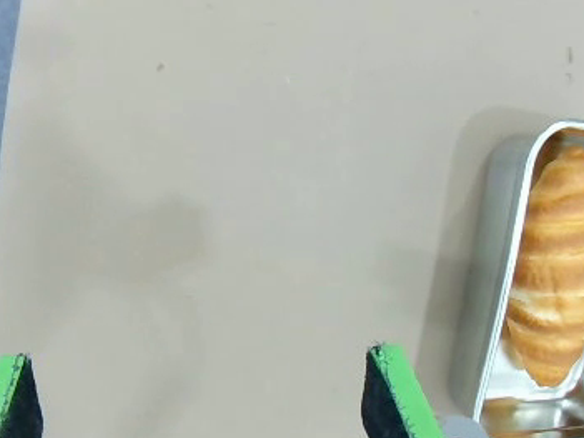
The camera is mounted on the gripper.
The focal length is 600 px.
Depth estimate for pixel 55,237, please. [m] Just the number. 0.295
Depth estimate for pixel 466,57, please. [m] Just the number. 0.327
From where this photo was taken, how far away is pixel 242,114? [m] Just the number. 0.306
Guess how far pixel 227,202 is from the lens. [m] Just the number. 0.312
